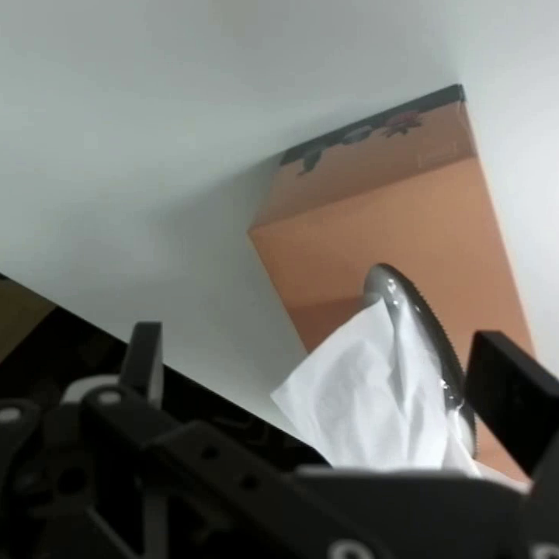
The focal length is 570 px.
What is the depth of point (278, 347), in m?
0.496
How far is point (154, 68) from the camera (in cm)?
39.3
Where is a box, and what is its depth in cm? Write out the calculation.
Pixel: (379, 199)
Endpoints: (271, 278), (496, 218)
Size in pixels = √((496 − 271)² + (278 − 218)²) = 233 px
Real size ≈ 11.0 cm
Depth = focal length × real size / size in pixels = 570 × 11.0 / 233 = 26.9 cm
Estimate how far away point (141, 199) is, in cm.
45.5
